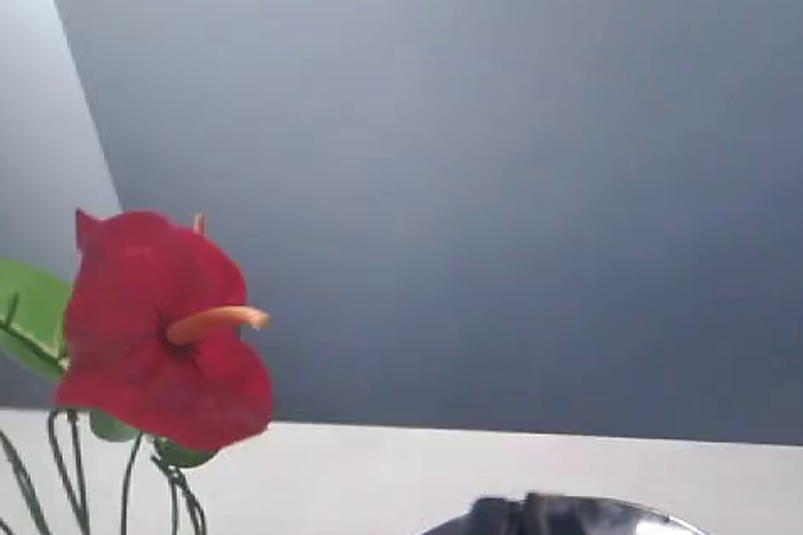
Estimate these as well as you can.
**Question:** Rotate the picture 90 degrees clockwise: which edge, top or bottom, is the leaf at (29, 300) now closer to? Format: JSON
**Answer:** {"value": "top"}

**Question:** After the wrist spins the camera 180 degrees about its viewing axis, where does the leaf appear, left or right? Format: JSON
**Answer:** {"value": "right"}

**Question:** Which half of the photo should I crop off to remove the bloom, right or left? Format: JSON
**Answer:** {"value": "left"}

